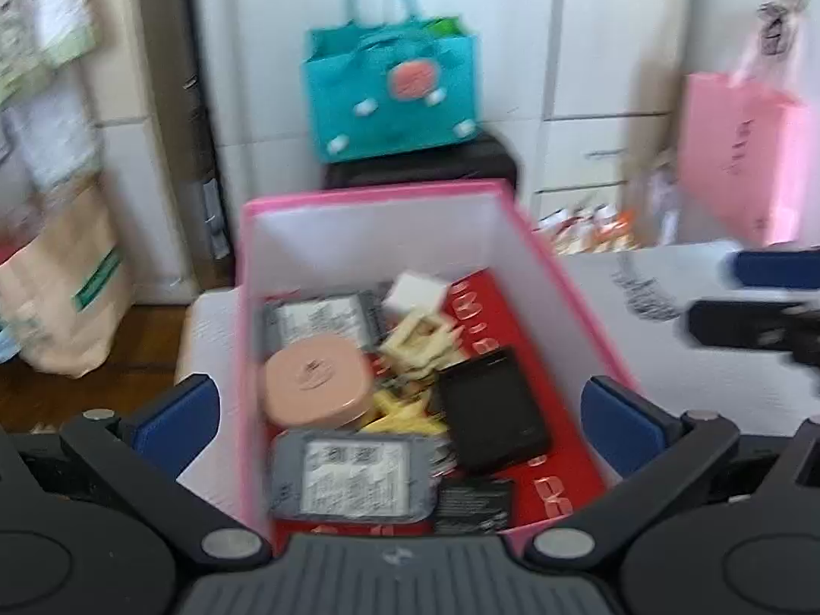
Which direction, right or left, gets the cream clip over to the pink paper bag @ column 743, row 159?
right
To land on the pink paper bag @ column 743, row 159, should the white block @ column 414, row 294 move up or down on screen?
up
Which way across the photo must the pink paper bag @ column 743, row 159 be dragged so that it reaches the round peach case @ column 316, row 383? Answer right or left.
left
To put the black phone where the pink paper bag @ column 743, row 159 is, should it go right or left in the photo?
right
To reach the round peach case @ column 316, row 383 in this image, which way should the pink paper bag @ column 743, row 159 go vertically?
down
